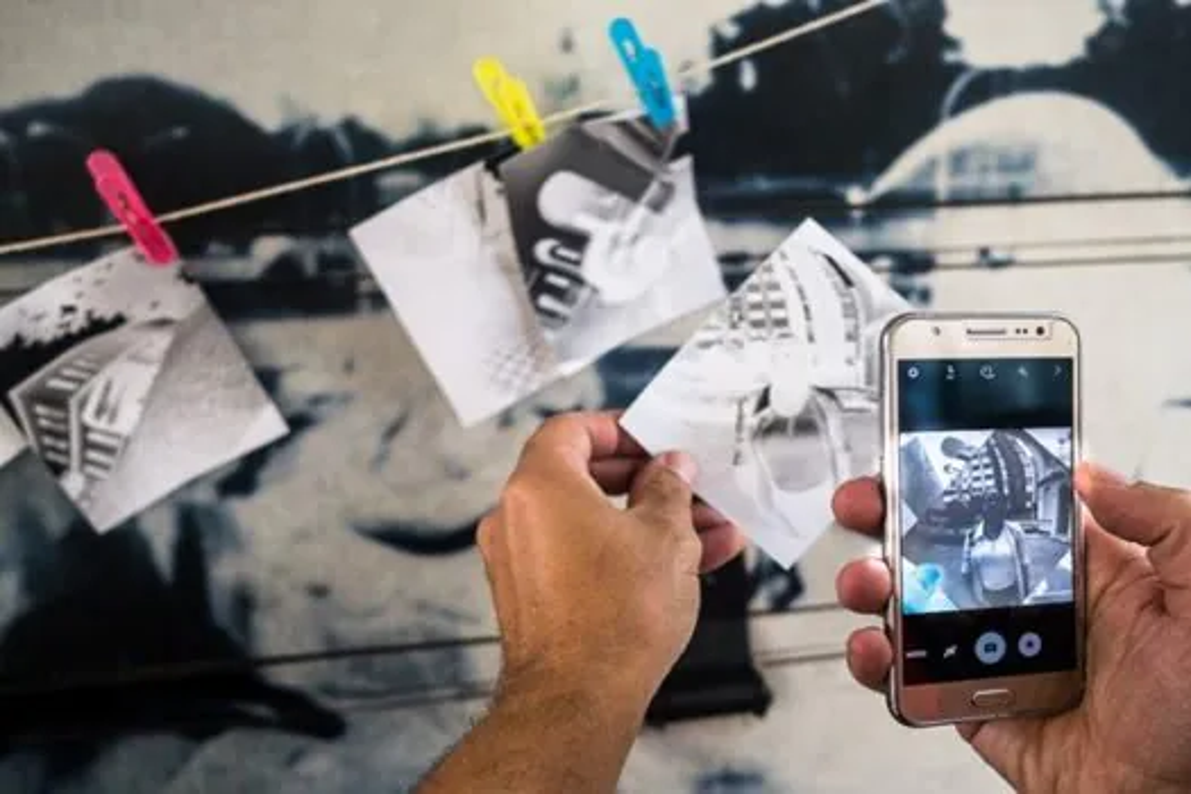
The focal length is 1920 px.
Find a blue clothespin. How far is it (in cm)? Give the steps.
Pixel: (645, 73)
Endpoints: (618, 19), (670, 125)
Size in pixels = √((670 − 618)² + (125 − 19)²) = 118 px
True size ≈ 5.6 cm
Distance from the camera = focal length × true size ÷ size in pixels = 1920 × 5.6 ÷ 118 = 91.1 cm
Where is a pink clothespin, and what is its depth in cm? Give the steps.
Pixel: (130, 207)
Endpoints: (91, 153), (169, 264)
Size in pixels = √((169 − 91)² + (264 − 153)²) = 136 px
True size ≈ 6.2 cm
Distance from the camera = focal length × true size ÷ size in pixels = 1920 × 6.2 ÷ 136 = 87.5 cm
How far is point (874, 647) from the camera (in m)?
0.867
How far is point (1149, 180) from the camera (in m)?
0.956
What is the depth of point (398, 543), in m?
0.925
